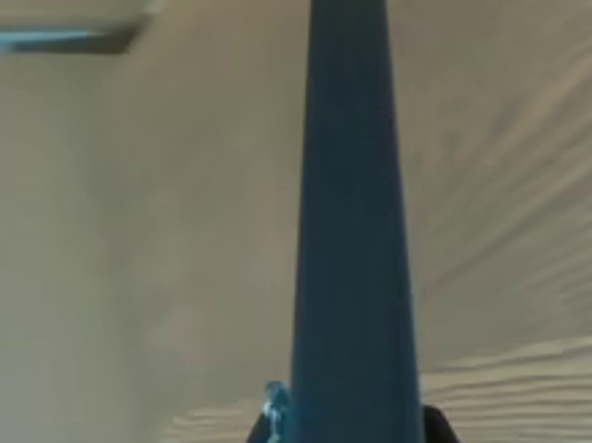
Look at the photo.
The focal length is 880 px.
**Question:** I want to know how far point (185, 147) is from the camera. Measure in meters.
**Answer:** Its depth is about 0.827 meters.

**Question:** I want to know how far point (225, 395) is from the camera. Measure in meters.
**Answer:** Its depth is about 0.798 meters.

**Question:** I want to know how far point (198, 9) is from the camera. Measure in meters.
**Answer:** Its depth is about 0.770 meters.

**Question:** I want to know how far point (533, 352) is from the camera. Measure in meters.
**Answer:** Its depth is about 0.439 meters.

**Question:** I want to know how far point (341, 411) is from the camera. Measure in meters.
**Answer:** Its depth is about 0.071 meters.

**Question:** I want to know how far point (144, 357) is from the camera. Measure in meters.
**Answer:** Its depth is about 0.990 meters.

